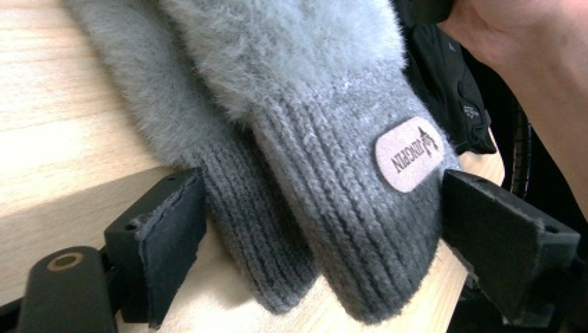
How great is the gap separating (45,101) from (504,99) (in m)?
0.504

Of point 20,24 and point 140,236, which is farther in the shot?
point 20,24

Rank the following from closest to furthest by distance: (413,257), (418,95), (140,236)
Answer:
(140,236) < (413,257) < (418,95)

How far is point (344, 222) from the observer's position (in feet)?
0.241

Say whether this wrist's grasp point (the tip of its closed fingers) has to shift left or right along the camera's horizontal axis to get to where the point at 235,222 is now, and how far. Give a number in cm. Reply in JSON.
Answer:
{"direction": "left", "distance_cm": 2.8}

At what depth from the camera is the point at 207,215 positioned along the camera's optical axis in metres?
0.103

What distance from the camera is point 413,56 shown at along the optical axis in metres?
0.264

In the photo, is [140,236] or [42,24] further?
[42,24]

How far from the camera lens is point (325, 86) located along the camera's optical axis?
0.268 feet

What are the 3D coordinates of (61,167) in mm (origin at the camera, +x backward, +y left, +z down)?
(-82, 64, 0)

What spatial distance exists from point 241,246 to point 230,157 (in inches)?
1.11

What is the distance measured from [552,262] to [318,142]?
56 mm

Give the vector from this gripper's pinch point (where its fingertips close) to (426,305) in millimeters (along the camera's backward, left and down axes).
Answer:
(-78, -75, 82)

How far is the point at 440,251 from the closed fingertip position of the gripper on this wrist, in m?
0.157

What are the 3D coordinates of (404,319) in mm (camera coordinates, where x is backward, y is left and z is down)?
(-171, -63, 88)

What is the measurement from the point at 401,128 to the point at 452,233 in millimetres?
34

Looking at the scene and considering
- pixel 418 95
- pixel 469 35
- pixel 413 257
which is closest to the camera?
pixel 413 257

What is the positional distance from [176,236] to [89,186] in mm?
36

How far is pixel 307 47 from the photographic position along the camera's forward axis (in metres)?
0.082

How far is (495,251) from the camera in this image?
72 mm

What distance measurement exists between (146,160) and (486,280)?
0.104 meters

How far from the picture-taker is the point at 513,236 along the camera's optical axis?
0.219 feet

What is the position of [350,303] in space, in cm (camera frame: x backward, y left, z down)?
(-7.6, -1.4, 3.4)

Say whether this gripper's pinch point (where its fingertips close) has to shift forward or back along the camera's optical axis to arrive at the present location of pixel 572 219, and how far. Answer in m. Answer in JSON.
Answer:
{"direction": "forward", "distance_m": 0.273}

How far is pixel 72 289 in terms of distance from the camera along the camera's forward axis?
4.7 cm

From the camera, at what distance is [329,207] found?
0.074 metres
